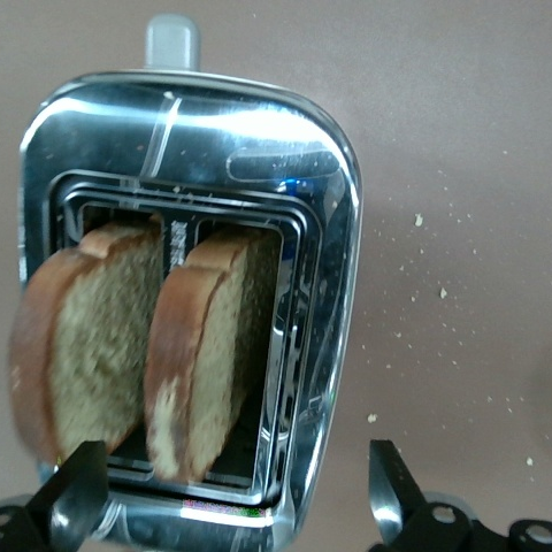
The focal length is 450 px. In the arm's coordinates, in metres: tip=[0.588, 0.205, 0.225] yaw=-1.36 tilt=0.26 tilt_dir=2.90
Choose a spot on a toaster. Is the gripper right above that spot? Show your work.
Toaster: at (200, 152)
Spot straight below the gripper: (262, 357)
Offset right in the image: about -0.019 m
Offset up in the image: about 0.103 m
Image right, in the arm's axes = (cos(yaw), sin(yaw)) = (cos(-1.36), sin(-1.36)) = (0.209, -0.978)
Image up, in the arm's axes = (-sin(yaw), cos(yaw)) = (0.978, 0.209)
Move = offset right * image right + offset up * image up = -0.019 * (0.209, -0.978) + 0.103 * (0.978, 0.209) = (0.097, 0.040) m
Goal = tip + move = (0.588, 0.205) + (0.097, 0.040) = (0.685, 0.245) m
Length of the move = sqrt(0.097^2 + 0.040^2) = 0.105 m
Lined up (within 0.02 m)? 0.105 >= 0.02, so no
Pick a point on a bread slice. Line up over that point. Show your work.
Bread slice: at (211, 327)
Spot straight below the gripper: (262, 357)
Offset right in the image: about -0.012 m
Offset up in the image: about 0.041 m
Image right, in the arm's axes = (cos(yaw), sin(yaw)) = (cos(-1.36), sin(-1.36)) = (0.209, -0.978)
Image up, in the arm's axes = (-sin(yaw), cos(yaw)) = (0.978, 0.209)
Move = offset right * image right + offset up * image up = -0.012 * (0.209, -0.978) + 0.041 * (0.978, 0.209) = (0.038, 0.020) m
Goal = tip + move = (0.588, 0.205) + (0.038, 0.020) = (0.626, 0.225) m
Length of the move = sqrt(0.038^2 + 0.020^2) = 0.043 m
Already lined up (within 0.02 m)? 0.043 >= 0.02, so no
